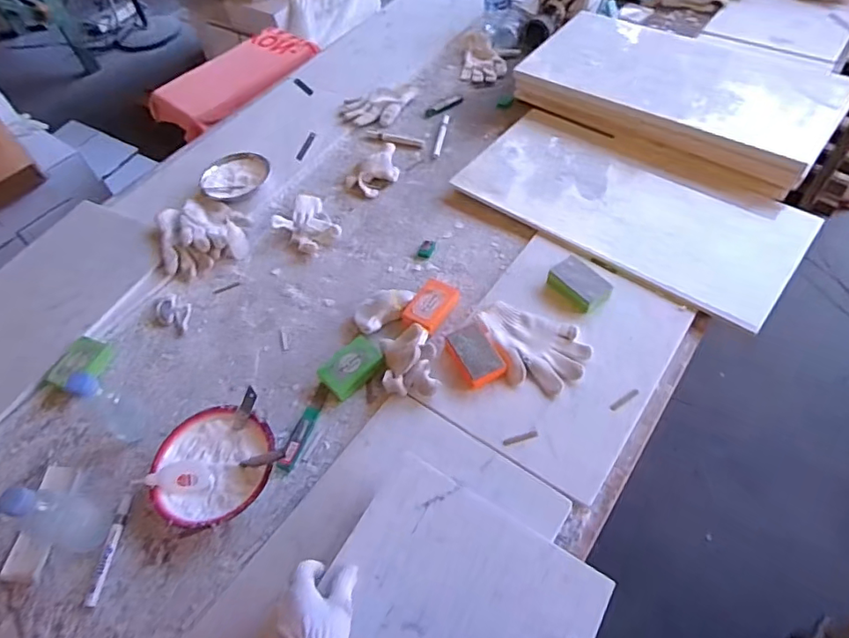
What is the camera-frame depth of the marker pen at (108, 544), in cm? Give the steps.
Edges: (130, 492), (88, 608)
True size parallel to the image plane ≈ 17.0 cm
Size in pixels = √((130 - 88)² + (608 - 492)²) = 123 px
Focal length ≈ 530 px
Depth = focal length · true size / size in pixels = 530 · 17.0 / 123 = 73.3 cm
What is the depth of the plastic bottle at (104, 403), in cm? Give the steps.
Edges: (71, 374), (142, 436)
True size parallel to the image plane ≈ 13.9 cm
Size in pixels = √((142 - 71)² + (436 - 374)²) = 94 px
Depth = focal length · true size / size in pixels = 530 · 13.9 / 94 = 78.4 cm
